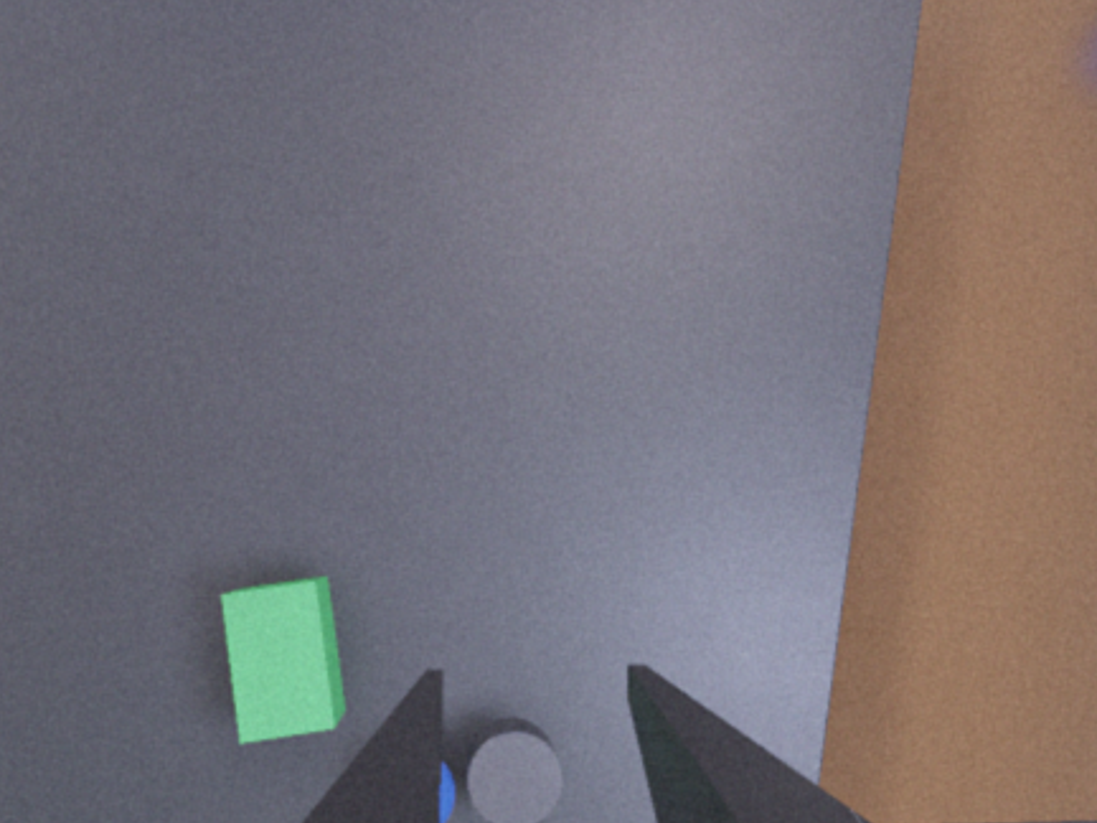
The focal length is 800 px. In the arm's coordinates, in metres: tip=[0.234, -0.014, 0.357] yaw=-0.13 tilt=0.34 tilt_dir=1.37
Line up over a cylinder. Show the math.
Cylinder: at (514, 773)
Going straight down, the gripper lands at: (483, 577)
Gap right in the picture: about 0.012 m
Gap up in the picture: about -0.088 m
Picture right, in the arm's axes = (cos(yaw), sin(yaw)) = (cos(-0.13), sin(-0.13)) = (0.992, -0.130)
Picture up, in the arm's axes = (-sin(yaw), cos(yaw)) = (0.130, 0.992)
Move = gap right * picture right + gap up * picture up = 0.012 * (0.992, -0.130) + (-0.088) * (0.130, 0.992) = (0.000, -0.089) m
New position = tip + move = (0.234, -0.014) + (0.000, -0.089) = (0.234, -0.103) m
Length of the move = sqrt(0.000^2 + (-0.089)^2) = 0.089 m
Lined up already (within 0.02 m)? 0.089 >= 0.02, so no
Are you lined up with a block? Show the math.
Block: at (283, 659)
Going straight down, the gripper lands at: (483, 577)
Gap right in the picture: about -0.092 m
Gap up in the picture: about -0.031 m
Picture right, in the arm's axes = (cos(yaw), sin(yaw)) = (cos(-0.13), sin(-0.13)) = (0.992, -0.130)
Picture up, in the arm's axes = (-sin(yaw), cos(yaw)) = (0.130, 0.992)
Move = gap right * picture right + gap up * picture up = -0.092 * (0.992, -0.130) + (-0.031) * (0.130, 0.992) = (-0.095, -0.019) m
New position = tip + move = (0.234, -0.014) + (-0.095, -0.019) = (0.139, -0.033) m
Length of the move = sqrt((-0.095)^2 + (-0.019)^2) = 0.097 m
Lined up (within 0.02 m)? 0.097 >= 0.02, so no
